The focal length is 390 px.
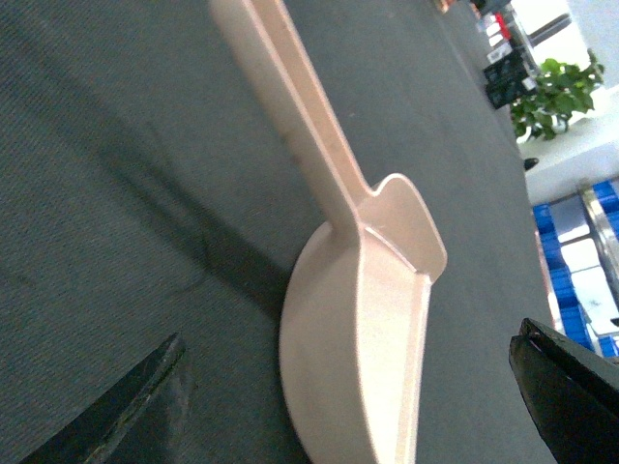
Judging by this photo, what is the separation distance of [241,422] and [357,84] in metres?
0.395

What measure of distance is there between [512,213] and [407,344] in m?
0.702

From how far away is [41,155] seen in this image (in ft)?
0.541

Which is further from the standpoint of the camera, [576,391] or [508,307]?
[508,307]

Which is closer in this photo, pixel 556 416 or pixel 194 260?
pixel 556 416

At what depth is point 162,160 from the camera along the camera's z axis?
0.687 ft

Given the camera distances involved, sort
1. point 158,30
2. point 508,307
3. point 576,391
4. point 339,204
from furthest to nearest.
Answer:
point 508,307
point 158,30
point 339,204
point 576,391

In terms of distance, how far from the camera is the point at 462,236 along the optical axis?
564 mm

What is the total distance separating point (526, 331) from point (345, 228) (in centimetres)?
10.9

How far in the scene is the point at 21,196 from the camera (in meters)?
0.155

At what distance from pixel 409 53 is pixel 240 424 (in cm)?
70.8

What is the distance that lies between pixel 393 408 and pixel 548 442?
20.9 cm

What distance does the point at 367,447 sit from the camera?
163mm

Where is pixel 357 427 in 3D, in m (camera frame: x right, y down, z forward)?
(0.017, 0.081, 0.166)

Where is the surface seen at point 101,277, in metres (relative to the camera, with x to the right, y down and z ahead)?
(-0.094, 0.016, 0.166)

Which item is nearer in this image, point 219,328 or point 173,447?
point 173,447

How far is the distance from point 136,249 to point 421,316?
0.257m

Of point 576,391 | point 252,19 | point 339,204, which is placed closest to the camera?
point 576,391

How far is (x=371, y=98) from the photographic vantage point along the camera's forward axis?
1.579 feet

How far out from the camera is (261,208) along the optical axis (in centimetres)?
25.4

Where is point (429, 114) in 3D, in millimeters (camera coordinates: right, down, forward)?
(192, -217, 664)

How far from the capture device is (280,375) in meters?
0.220

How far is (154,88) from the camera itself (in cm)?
22.2
